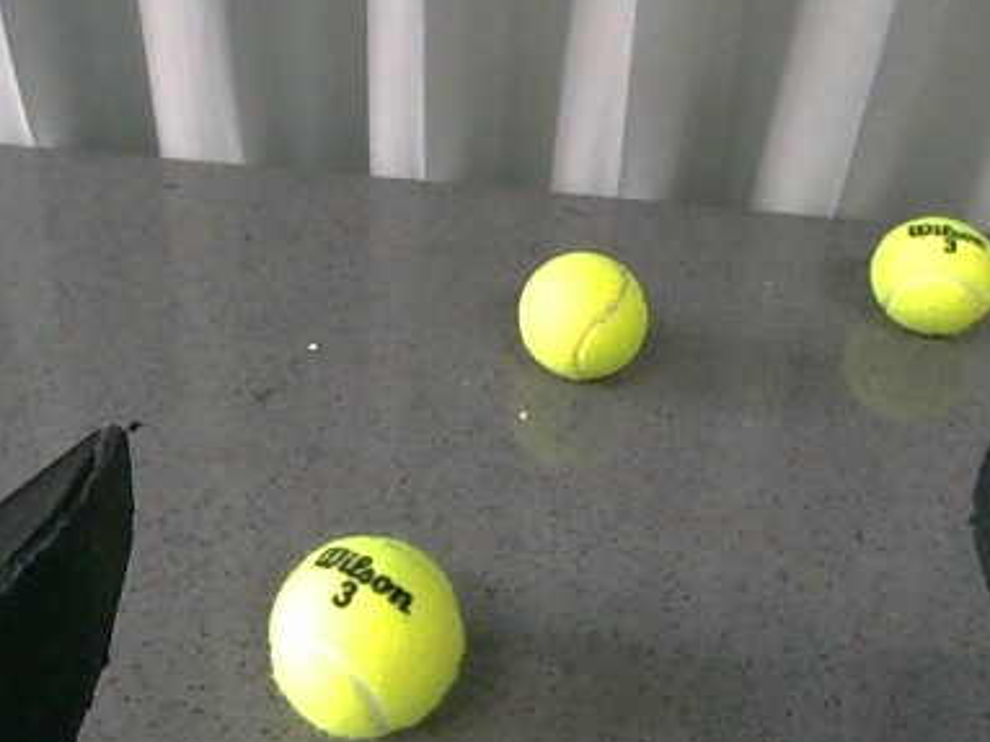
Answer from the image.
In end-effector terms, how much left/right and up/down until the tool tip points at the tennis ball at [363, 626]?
38 mm left, then 208 mm down

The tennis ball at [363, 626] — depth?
~341 mm

